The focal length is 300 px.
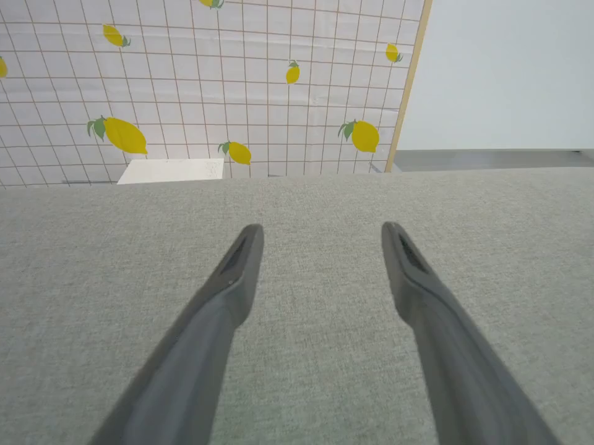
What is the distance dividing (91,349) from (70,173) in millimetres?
780

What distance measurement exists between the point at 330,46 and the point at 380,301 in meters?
0.66

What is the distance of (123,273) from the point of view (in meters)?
0.18

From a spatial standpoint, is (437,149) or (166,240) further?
(437,149)

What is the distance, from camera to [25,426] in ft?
0.37

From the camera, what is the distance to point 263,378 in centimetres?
13.2

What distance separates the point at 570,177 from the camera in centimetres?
33.0

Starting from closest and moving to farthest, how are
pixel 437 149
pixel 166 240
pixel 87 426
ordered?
pixel 87 426 → pixel 166 240 → pixel 437 149

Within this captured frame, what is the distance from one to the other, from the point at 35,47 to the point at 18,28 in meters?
0.04

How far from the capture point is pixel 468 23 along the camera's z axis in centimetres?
83.3

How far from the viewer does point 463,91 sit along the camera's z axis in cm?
96.7

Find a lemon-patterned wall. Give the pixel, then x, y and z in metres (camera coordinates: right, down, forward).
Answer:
(164, 86), at (-0.288, -0.299, 0.654)

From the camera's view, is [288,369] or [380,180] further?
[380,180]

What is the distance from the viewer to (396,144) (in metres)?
0.83

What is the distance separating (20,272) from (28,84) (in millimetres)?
662

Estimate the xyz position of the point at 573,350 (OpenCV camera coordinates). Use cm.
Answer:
(14.3, 6.7, 14.5)

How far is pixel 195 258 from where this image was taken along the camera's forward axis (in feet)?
0.62

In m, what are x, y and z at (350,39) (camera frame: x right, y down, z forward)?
(0.120, -0.411, 0.649)
